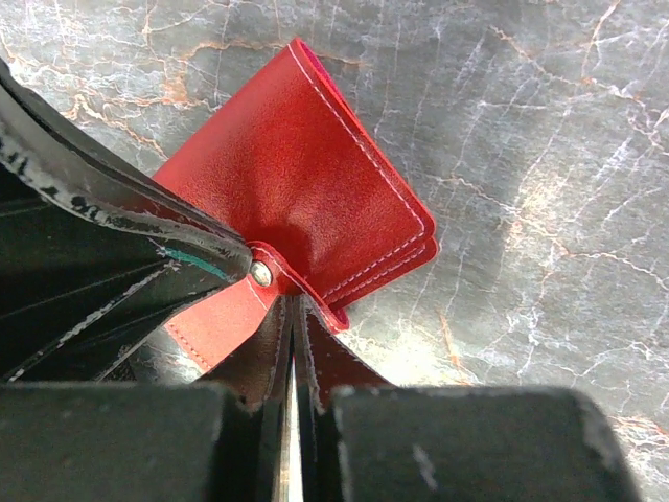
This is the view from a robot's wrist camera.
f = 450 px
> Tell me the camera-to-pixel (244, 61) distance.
Looks like 0.149 m.
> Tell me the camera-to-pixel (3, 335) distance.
Looks like 0.082 m.
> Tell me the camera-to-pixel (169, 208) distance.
Looks like 0.104 m.
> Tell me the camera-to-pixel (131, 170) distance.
Looks like 0.100 m.
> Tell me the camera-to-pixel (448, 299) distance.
Looks like 0.154 m.
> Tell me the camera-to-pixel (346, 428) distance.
Looks like 0.033 m.
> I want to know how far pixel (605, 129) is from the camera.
Looks like 0.128 m.
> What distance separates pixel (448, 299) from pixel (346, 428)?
0.127 m
